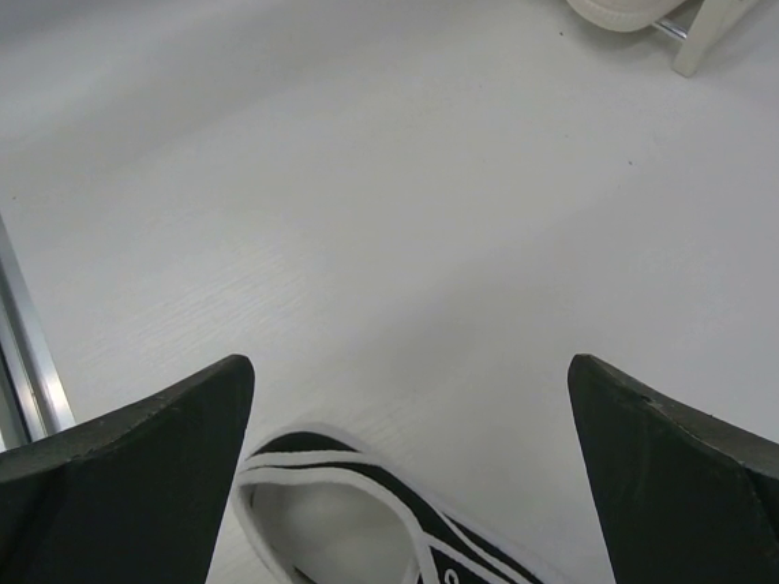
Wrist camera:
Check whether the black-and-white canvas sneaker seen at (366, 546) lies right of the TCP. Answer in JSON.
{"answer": false}
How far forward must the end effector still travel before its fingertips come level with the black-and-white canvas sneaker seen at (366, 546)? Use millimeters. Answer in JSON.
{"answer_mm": 6}
